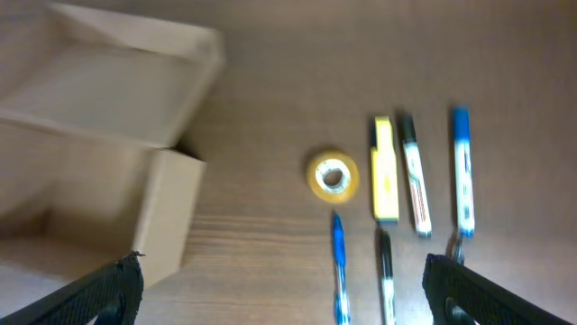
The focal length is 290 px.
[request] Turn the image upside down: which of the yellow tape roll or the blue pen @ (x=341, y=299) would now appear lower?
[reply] the yellow tape roll
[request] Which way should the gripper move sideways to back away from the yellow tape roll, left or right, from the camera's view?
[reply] left
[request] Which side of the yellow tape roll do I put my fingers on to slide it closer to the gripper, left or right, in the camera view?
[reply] right
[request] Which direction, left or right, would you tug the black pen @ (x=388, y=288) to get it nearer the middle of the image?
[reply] left
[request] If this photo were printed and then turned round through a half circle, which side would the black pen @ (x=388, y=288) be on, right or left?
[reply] left
